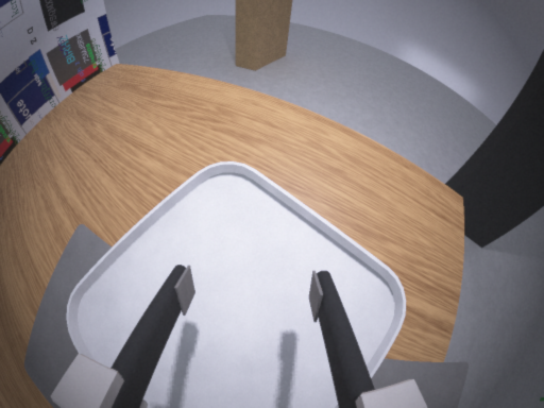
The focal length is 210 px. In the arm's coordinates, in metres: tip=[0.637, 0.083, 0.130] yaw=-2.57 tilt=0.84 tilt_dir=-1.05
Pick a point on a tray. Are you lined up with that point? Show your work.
Tray: pixel (237, 296)
Going straight down, the gripper lands at: (252, 296)
Error right in the image ~ -0.013 m
Error up in the image ~ -0.002 m
Image right, in the arm's axes = (cos(yaw), sin(yaw)) = (cos(-2.57), sin(-2.57)) = (-0.841, -0.541)
Image up, in the arm's axes = (-sin(yaw), cos(yaw)) = (0.541, -0.841)
Move = error right * image right + error up * image up = -0.013 * (-0.841, -0.541) + (-0.002) * (0.541, -0.841) = (0.010, 0.009) m
Goal = tip + move = (0.637, 0.083) + (0.010, 0.009) = (0.647, 0.092) m
Distance to move = sqrt(0.010**2 + 0.009**2) = 0.013 m
Lined up (within 0.02 m)? 0.013 < 0.02, so yes
